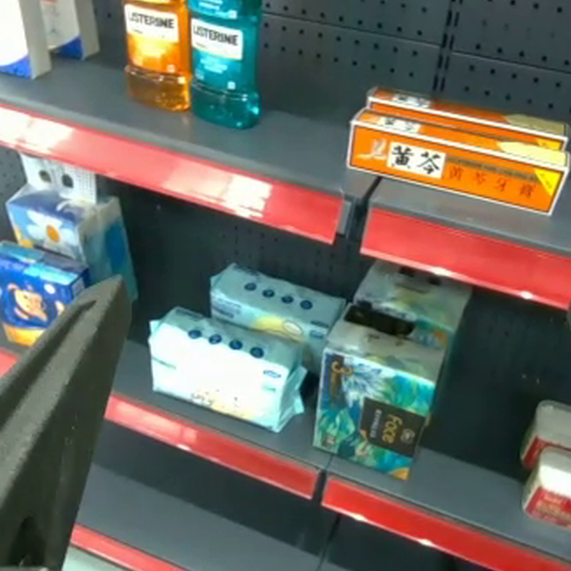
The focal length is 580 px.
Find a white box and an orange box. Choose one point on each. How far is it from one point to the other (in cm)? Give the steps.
White box: at (4, 25), depth ≈ 59.3 cm
Orange box: at (512, 173), depth ≈ 48.4 cm
Difference across the image ≈ 52.1 cm
Depth difference = 59.3 − 48.4 = 10.9 cm
Distance = √(difference across the image² + depth difference²) = √(52.1² + 10.9²) = 53.2 cm
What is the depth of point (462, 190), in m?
0.51
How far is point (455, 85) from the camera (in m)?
0.67
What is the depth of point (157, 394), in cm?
79.9
